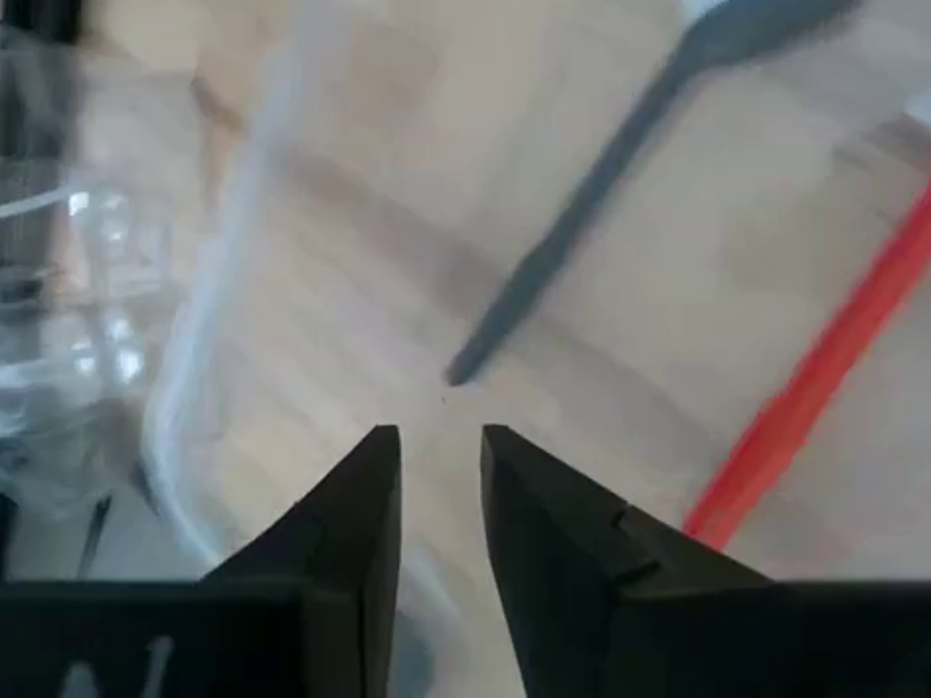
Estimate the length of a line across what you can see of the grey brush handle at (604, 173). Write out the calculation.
Real size ≈ 16.6 cm
Opposite edges: (456, 385), (691, 52)
Apparent size = sqrt((691 - 456)^2 + (385 - 52)^2) = 408 px
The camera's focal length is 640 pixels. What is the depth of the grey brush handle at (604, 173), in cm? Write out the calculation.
Depth = focal length * real size / apparent size = 640 * 16.6 / 408 = 26.0 cm
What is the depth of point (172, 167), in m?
0.393
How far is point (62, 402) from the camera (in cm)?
36.8
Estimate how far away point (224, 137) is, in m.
0.368
